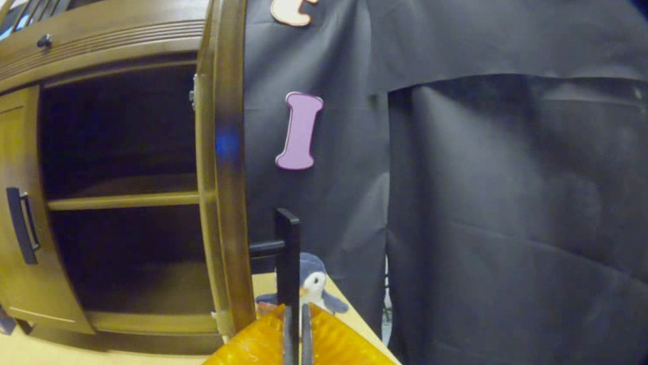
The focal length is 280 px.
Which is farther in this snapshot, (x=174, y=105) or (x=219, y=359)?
(x=174, y=105)

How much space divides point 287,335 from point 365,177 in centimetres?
101.0

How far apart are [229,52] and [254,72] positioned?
92.6 cm

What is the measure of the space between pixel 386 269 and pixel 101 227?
3.555 ft

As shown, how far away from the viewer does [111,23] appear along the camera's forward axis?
25.3 cm

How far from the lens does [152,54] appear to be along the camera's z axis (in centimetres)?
28.7

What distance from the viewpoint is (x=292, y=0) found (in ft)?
2.924

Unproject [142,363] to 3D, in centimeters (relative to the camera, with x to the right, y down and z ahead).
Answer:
(-37.5, 43.6, 37.1)

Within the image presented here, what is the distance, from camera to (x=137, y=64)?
29.1 centimetres

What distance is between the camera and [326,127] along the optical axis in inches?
40.45

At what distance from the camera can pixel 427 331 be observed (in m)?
0.705

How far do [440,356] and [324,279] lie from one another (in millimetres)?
532

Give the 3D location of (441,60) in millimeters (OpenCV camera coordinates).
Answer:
(318, -364, 622)

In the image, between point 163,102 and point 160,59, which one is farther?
point 163,102

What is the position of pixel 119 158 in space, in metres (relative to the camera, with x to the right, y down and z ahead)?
(-0.504, -0.077, 0.552)

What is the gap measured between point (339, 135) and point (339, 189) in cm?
24.0

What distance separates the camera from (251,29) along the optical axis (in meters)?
0.880

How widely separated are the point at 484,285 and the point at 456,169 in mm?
332

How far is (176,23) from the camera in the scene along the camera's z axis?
11.43 inches

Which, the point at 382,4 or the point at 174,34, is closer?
the point at 174,34

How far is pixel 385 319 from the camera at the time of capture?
1.201 meters

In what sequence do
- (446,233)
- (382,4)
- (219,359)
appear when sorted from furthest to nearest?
(382,4), (446,233), (219,359)

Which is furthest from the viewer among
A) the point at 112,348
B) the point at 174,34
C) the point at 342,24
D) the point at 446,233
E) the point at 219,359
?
the point at 342,24
